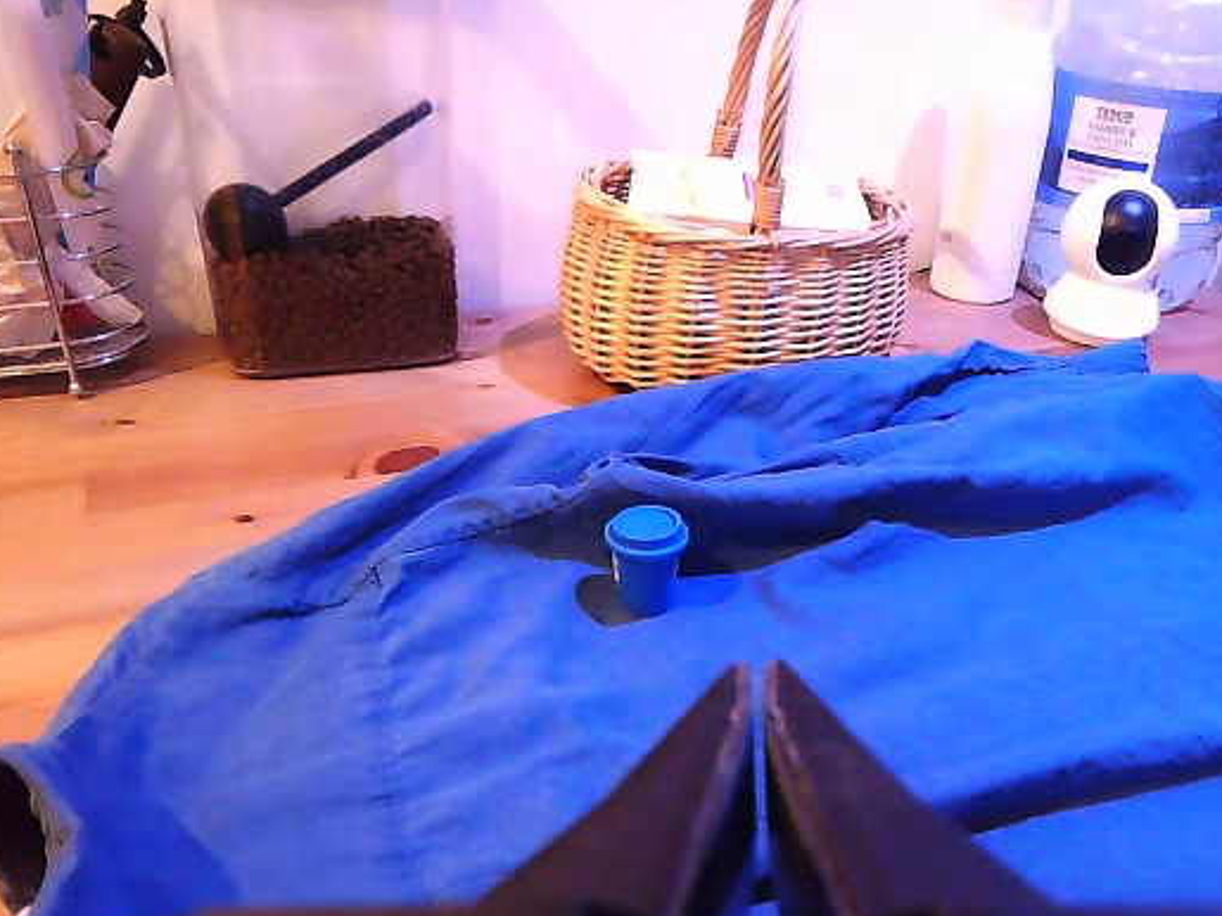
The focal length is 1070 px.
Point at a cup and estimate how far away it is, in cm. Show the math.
Pixel: (644, 535)
Edges: (646, 506), (646, 615)
Span in the image = 615 - 506 = 109 px
Physical span ≈ 4.8 cm
Distance from the camera = focal length · physical span / span in the image = 1070 · 4.8 / 109 = 47.1 cm
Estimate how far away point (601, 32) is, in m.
0.725
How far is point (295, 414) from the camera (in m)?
0.621
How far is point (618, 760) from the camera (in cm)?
38.8
